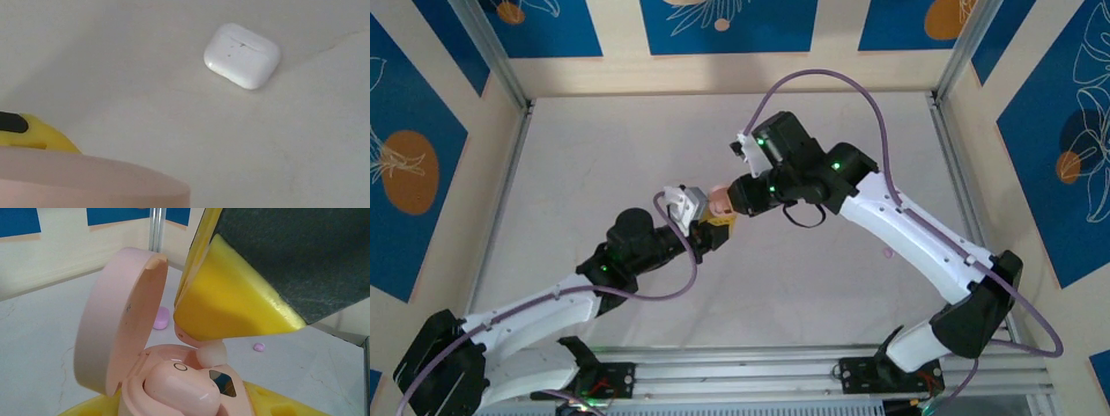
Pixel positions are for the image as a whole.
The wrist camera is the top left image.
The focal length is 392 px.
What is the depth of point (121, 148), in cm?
37.2
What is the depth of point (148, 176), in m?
0.087
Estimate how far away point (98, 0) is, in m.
0.405
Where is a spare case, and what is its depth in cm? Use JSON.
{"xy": [241, 55], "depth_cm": 32.3}
